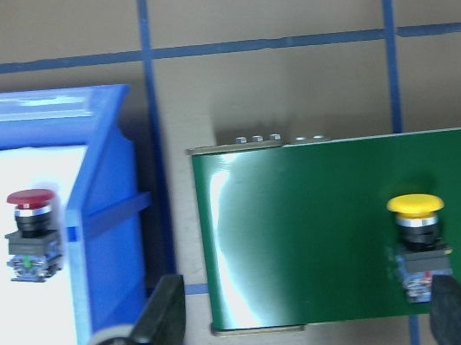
Question: What's the z-distance of the yellow-capped button at (x=415, y=205) from the camera in centimetres? A rough figure will do.
Answer: 32 centimeters

Question: Relative to my gripper, is the red-capped button at (x=31, y=198) on the left or the right?
Answer: left

Question: How far across, left or right, is the yellow-capped button at (x=415, y=205) from the jaws in centimetres? A rough figure will do.
Answer: right by 9 centimeters

Question: how far forward along the gripper's axis is the red-capped button at (x=31, y=198) relative to the finger tips
Measure in centimetres. A rough figure will do.
Answer: 18 centimeters

